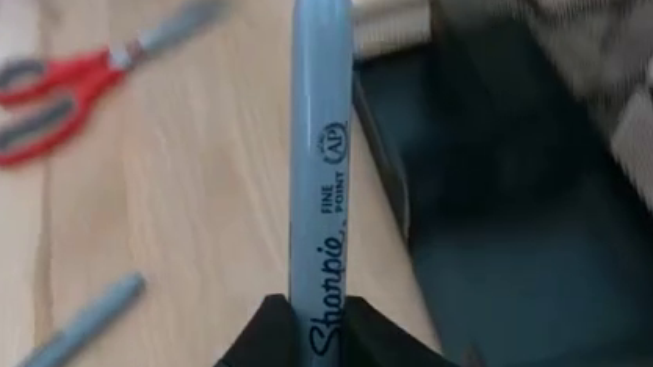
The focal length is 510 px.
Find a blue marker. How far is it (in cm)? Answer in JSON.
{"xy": [324, 30], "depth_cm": 8.8}
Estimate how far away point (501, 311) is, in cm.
21.3
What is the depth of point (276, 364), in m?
0.073
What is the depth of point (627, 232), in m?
0.217
